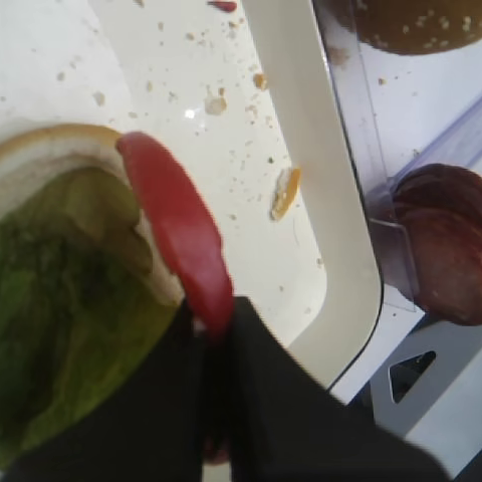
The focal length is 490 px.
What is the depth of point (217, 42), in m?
0.17
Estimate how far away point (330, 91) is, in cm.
17.9
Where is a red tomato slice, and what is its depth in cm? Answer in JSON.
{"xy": [185, 230], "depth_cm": 9.5}
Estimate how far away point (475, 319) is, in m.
0.21
